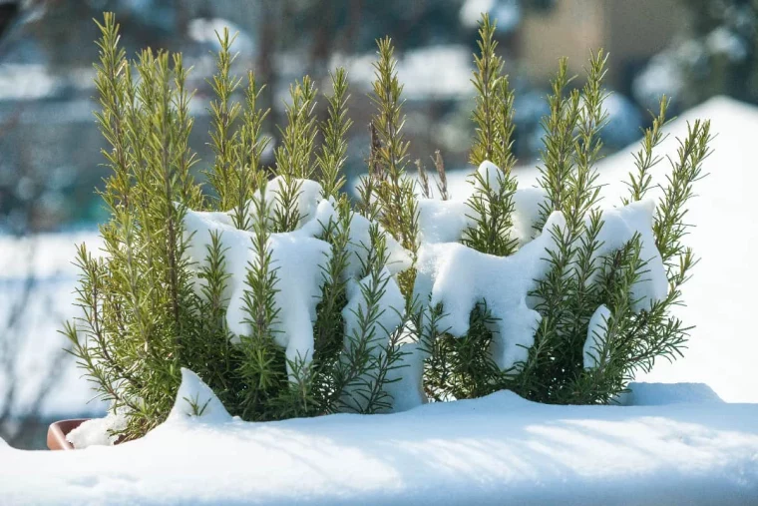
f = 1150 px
Question: What length does the green foliage cluster at column 354, row 363 have?
Answer: 22.8 inches

